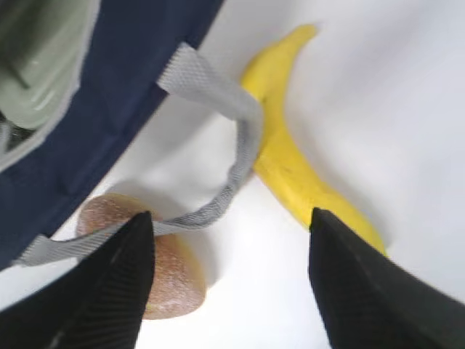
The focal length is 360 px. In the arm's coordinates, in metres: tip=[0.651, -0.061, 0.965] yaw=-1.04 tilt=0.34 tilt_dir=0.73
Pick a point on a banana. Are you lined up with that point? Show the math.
Banana: pixel (281, 166)
Where the gripper would land: (241, 173)
Gap right in the image ≈ 0.030 m
Gap up in the image ≈ 0.008 m
Image right, in the arm's axes = (cos(yaw), sin(yaw)) = (cos(-1.04), sin(-1.04)) = (0.506, -0.862)
Image up, in the arm's axes = (-sin(yaw), cos(yaw)) = (0.862, 0.506)
Move = gap right × image right + gap up × image up = 0.030 × (0.506, -0.862) + 0.008 × (0.862, 0.506) = (0.022, -0.022) m
Goal = tip + move = (0.651, -0.061) + (0.022, -0.022) = (0.673, -0.083) m
Length of the move = √(0.022² + (-0.022)²) = 0.031 m
Lined up (within 0.02 m)? 0.031 ≥ 0.02, so no
